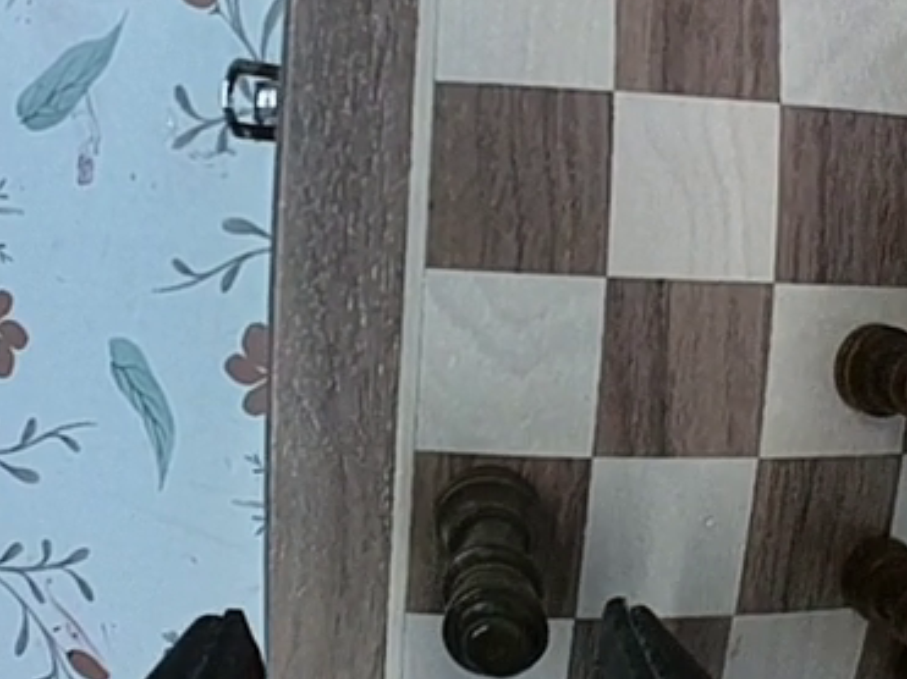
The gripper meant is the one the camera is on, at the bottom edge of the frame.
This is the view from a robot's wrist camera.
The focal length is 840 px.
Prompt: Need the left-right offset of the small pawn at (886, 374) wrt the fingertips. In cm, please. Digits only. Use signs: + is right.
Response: 7.6

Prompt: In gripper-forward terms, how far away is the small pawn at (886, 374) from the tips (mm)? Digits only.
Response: 34

